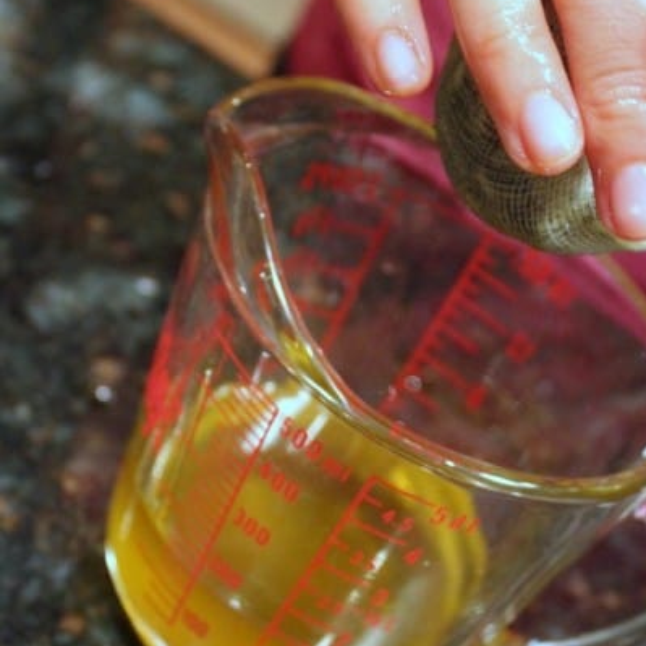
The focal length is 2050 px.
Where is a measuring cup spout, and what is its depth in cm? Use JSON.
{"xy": [245, 225], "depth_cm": 39.0}
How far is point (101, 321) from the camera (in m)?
0.489
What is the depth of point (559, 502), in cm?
37.1
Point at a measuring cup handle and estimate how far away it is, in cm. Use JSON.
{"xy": [641, 630], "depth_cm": 41.8}
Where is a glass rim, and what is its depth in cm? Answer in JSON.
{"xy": [450, 455], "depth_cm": 36.3}
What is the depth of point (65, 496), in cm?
44.0
